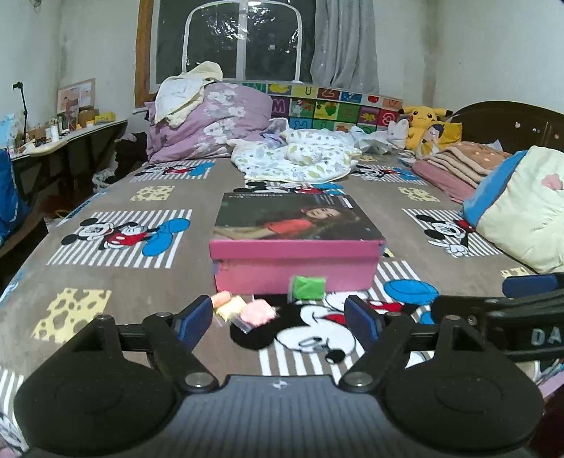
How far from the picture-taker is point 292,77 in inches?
65.98

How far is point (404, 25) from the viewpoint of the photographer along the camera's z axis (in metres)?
1.530

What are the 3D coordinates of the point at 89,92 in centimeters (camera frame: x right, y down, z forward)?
(-145.2, -104.9, 146.9)

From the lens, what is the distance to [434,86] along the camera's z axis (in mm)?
1739

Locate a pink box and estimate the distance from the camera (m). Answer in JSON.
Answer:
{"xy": [294, 268], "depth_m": 0.432}

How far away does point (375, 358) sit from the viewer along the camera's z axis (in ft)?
0.221

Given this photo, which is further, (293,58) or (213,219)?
(293,58)

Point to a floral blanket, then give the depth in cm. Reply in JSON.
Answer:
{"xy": [296, 159], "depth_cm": 112.4}

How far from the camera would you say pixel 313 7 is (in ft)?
4.669

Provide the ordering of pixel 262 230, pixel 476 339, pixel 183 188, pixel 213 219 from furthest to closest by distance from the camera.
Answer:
pixel 183 188 > pixel 213 219 > pixel 262 230 > pixel 476 339

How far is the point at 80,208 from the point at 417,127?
2.049 meters

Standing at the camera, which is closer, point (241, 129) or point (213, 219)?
point (213, 219)

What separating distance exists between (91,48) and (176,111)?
1.229m

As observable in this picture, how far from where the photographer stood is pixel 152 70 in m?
1.551

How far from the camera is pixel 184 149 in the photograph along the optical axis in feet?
4.084

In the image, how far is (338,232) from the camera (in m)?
0.441

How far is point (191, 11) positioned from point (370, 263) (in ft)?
6.492

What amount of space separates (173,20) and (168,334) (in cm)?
212.1

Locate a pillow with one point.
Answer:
(523, 210)

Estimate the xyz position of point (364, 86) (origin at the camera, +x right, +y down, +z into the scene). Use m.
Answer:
(0.608, -1.044, 1.726)
